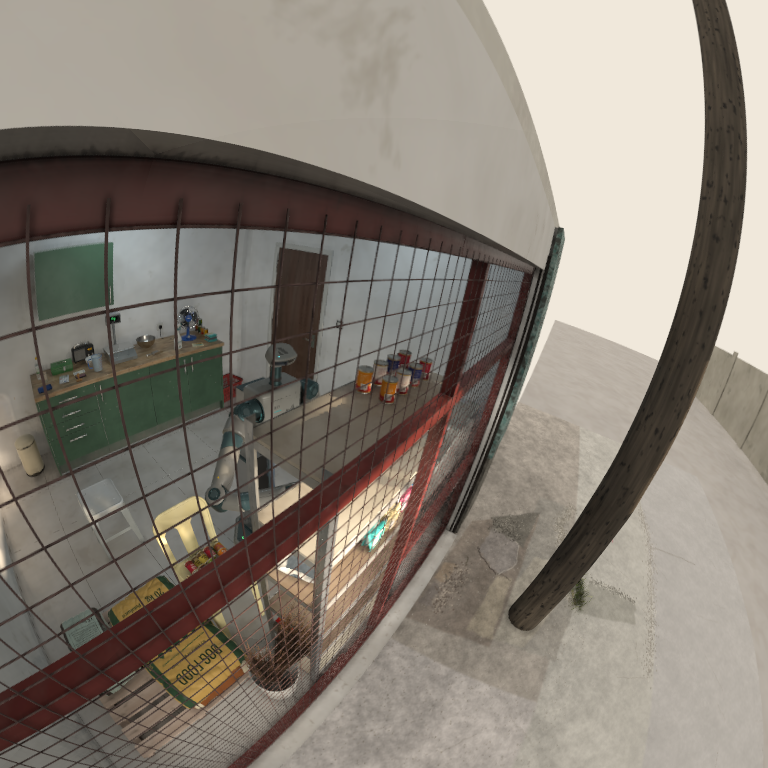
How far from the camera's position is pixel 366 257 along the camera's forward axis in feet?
10.299

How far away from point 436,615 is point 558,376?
7.330 metres

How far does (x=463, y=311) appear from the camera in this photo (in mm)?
1009

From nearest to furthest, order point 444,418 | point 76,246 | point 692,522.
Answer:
point 444,418
point 76,246
point 692,522

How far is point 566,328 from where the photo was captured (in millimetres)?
16255

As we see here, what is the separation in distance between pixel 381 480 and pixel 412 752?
1701mm

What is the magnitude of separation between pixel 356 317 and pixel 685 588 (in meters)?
4.696

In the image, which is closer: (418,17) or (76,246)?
(418,17)

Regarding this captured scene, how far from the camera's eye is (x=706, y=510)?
3.327 meters

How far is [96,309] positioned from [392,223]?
365.6cm

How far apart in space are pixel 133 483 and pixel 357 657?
2460 millimetres

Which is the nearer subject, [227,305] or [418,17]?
[418,17]

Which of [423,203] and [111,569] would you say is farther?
[111,569]

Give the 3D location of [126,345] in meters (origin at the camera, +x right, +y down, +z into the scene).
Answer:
(-2.648, -0.396, 2.774)

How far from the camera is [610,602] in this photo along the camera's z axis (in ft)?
6.908

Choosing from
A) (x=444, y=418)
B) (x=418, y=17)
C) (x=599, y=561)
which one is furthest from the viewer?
(x=599, y=561)

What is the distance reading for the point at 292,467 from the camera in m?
0.800

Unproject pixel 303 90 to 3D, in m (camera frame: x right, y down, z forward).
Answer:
(-0.053, -0.191, 0.158)

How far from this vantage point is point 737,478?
4.292 metres

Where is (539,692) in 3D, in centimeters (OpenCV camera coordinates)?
(104.3, 207.0, 142.8)

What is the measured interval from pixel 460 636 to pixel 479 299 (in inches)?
87.95

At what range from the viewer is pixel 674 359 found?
1.160m

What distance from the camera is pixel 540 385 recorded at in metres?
6.933
